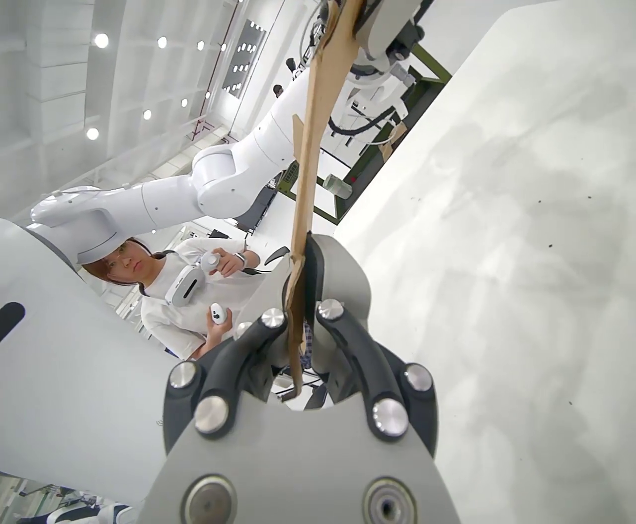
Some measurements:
* **the point at (103, 67) distance from viewpoint (inches):** 134
* **farther of the point at (245, 280) and the point at (515, 104):** point at (245, 280)
* **the point at (555, 301) distance from lens (inches):** 7
* **the point at (113, 356) distance to camera (inches):** 12
